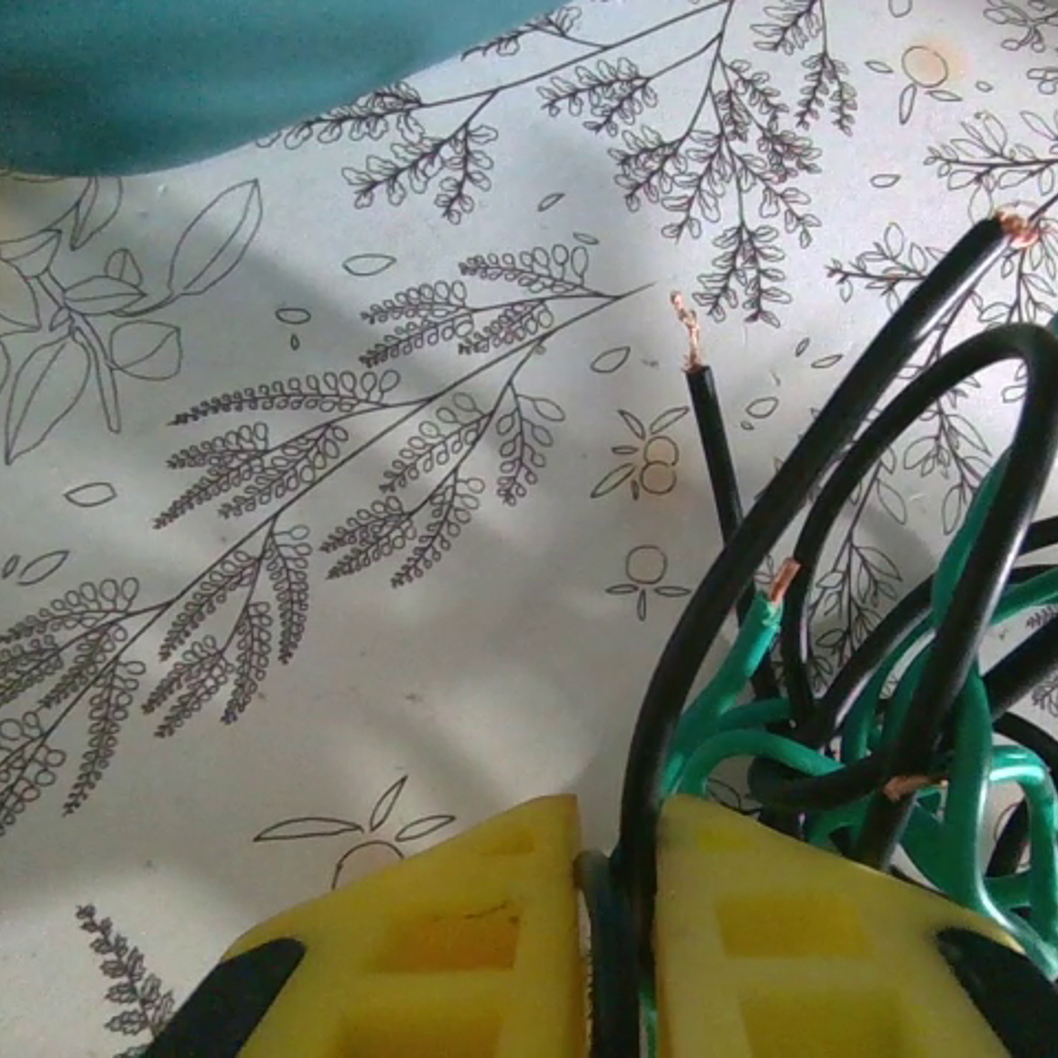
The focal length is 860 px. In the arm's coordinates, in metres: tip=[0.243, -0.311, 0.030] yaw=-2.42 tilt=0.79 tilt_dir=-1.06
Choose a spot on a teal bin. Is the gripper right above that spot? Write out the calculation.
Teal bin: at (34, 87)
Where the gripper would land: (619, 844)
Gap right in the picture ~ -0.065 m
Gap up in the picture ~ 0.076 m
Picture right, in the arm's axes = (cos(yaw), sin(yaw)) = (cos(-2.42), sin(-2.42)) = (-0.751, -0.661)
Picture up, in the arm's axes = (-sin(yaw), cos(yaw)) = (0.661, -0.751)
Move = gap right * picture right + gap up * picture up = -0.065 * (-0.751, -0.661) + 0.076 * (0.661, -0.751) = (0.099, -0.014) m
New position = tip + move = (0.243, -0.311) + (0.099, -0.014) = (0.342, -0.325) m
Length of the move = sqrt(0.099**2 + (-0.014)**2) = 0.100 m
Lined up (within 0.02 m)? 0.100 >= 0.02, so no
